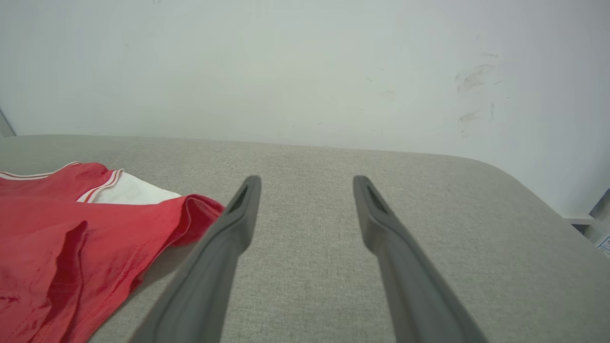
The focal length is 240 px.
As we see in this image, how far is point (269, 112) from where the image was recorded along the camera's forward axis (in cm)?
61.4

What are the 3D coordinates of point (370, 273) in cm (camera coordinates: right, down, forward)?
(6.0, 9.5, 21.1)

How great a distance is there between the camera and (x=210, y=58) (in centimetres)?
56.0

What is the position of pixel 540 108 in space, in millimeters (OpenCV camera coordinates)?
(576, -148, 544)

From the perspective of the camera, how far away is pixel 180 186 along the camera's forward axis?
12.01 inches

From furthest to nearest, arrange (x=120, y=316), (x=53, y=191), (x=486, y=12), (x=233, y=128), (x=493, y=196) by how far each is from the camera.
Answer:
(x=233, y=128), (x=486, y=12), (x=493, y=196), (x=53, y=191), (x=120, y=316)

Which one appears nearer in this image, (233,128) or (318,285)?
(318,285)

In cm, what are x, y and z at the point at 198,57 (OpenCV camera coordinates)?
(-25.9, -27.2, 56.2)

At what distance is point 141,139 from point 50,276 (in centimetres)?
37.4

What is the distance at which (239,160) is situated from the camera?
0.376m

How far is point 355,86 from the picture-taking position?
1.846ft

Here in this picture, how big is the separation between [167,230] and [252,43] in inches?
18.79

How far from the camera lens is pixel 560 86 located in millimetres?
516

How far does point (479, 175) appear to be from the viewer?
0.378m

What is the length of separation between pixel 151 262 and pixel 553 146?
887mm

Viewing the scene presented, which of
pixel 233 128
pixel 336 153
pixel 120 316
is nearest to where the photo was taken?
pixel 120 316

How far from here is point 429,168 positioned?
383mm

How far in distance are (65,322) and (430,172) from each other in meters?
0.446

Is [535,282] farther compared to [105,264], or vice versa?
[535,282]

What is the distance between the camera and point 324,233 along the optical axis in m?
0.246

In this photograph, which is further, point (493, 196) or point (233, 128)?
point (233, 128)

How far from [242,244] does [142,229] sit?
0.178 metres

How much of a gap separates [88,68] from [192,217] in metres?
0.684
